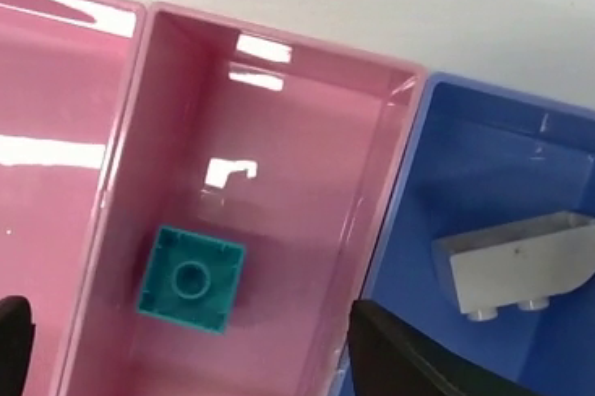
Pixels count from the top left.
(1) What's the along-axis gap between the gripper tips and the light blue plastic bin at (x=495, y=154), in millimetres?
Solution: around 82 mm
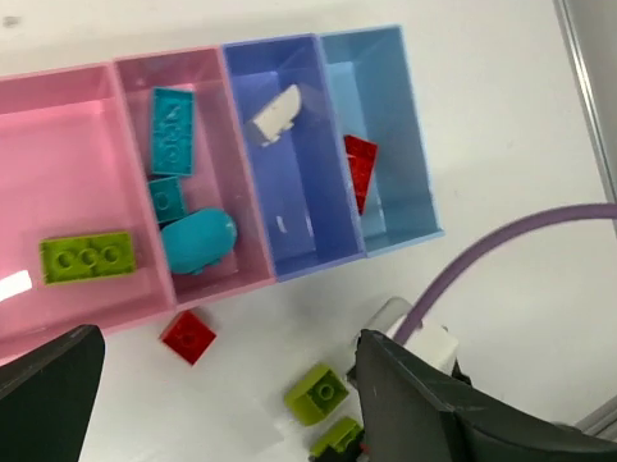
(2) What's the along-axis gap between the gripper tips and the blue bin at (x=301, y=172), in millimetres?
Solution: around 263 mm
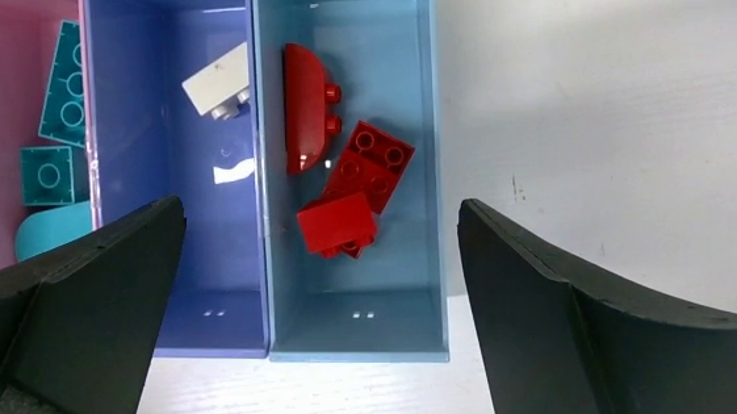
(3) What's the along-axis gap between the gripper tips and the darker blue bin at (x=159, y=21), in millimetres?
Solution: around 147 mm
